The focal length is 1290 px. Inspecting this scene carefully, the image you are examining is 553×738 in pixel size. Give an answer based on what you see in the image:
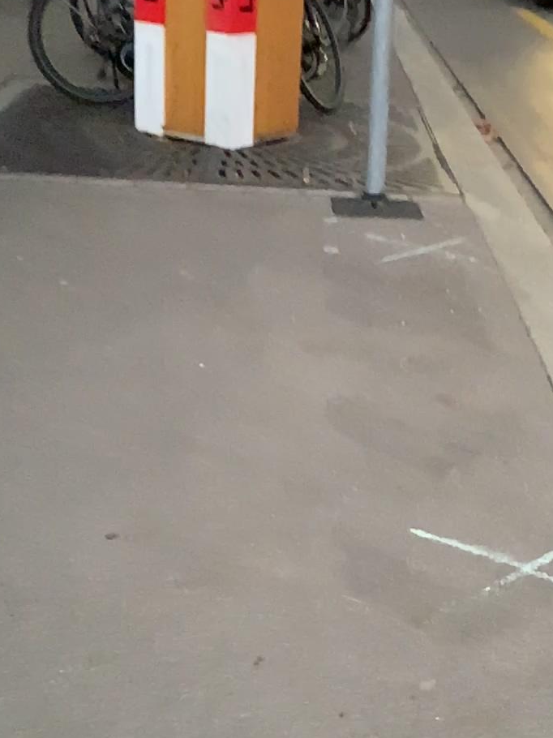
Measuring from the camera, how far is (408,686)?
2.03 meters

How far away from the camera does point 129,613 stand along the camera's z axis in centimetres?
219

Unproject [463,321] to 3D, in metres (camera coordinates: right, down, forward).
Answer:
(0.54, -0.14, 3.69)

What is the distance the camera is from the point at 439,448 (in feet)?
9.34

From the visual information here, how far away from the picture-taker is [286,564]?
2360 millimetres

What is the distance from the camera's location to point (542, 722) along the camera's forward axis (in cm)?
194

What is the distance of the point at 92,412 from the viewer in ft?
9.67

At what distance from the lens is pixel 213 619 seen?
7.17 feet

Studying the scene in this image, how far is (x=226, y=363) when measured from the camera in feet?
10.7

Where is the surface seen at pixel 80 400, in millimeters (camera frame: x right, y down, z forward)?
(-452, 71, 3009)

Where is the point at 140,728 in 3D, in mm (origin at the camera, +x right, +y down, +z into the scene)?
(-195, 520, 1901)

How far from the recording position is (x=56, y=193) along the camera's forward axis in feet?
15.7
